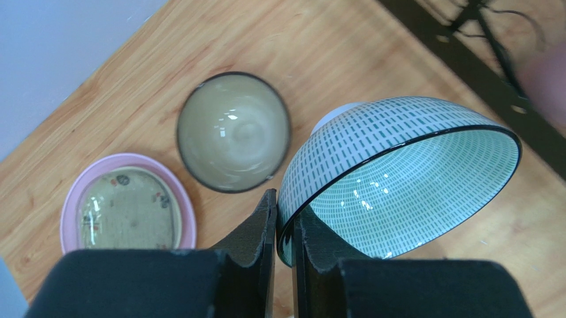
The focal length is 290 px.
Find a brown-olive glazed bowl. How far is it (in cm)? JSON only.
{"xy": [232, 132], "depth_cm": 36.2}
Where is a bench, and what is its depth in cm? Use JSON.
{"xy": [166, 53], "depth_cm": 39.6}
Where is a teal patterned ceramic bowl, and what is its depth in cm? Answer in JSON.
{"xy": [399, 172], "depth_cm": 17.0}
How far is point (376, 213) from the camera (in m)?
0.172
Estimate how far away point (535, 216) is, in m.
0.305
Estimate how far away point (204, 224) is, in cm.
37.7
